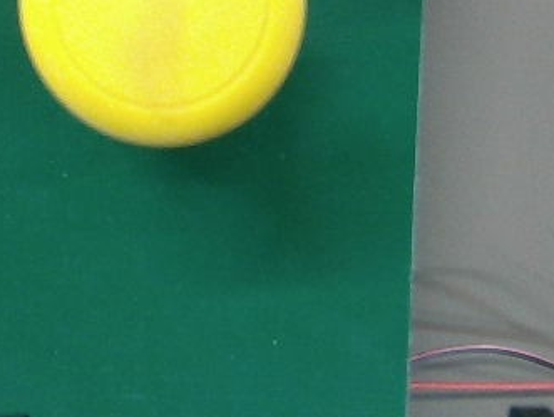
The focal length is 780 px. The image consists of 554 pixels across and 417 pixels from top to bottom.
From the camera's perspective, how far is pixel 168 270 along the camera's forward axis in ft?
0.59

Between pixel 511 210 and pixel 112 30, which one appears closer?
pixel 112 30

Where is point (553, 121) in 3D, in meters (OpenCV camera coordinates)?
(0.090, -0.029, 0.262)

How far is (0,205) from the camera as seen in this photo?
0.17 m

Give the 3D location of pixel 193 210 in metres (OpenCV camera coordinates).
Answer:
(-0.019, 0.000, 0.177)

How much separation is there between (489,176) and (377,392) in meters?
0.10

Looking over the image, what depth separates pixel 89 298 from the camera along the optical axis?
17.8 cm

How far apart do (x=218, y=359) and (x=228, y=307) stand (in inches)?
0.50

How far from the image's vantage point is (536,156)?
0.866 feet

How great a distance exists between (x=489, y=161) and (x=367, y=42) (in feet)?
0.34

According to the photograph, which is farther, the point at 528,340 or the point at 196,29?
the point at 528,340

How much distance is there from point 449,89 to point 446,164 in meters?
0.03

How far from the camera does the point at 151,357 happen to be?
0.18 metres

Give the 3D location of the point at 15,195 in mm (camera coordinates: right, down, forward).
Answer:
(-58, -3, 171)

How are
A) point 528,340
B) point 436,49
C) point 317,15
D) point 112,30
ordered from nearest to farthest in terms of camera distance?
1. point 112,30
2. point 317,15
3. point 436,49
4. point 528,340

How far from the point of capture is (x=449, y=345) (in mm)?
272

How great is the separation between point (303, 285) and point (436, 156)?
0.312 feet

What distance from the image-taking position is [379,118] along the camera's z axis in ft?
0.58

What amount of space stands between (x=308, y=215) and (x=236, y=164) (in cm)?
2.0

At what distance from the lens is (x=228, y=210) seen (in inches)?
7.01

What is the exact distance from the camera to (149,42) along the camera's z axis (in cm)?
12.6

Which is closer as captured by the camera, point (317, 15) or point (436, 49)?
point (317, 15)

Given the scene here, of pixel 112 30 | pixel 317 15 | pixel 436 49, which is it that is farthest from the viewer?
pixel 436 49
